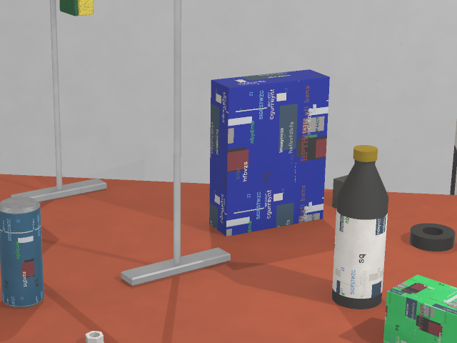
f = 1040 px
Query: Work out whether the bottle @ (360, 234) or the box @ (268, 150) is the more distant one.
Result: the box
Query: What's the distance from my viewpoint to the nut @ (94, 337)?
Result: 1.22 m
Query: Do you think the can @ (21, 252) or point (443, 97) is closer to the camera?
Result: the can @ (21, 252)
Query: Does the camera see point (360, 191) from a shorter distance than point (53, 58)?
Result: yes
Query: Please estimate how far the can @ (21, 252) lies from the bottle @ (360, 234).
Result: 0.42 m
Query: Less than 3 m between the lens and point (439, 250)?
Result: yes
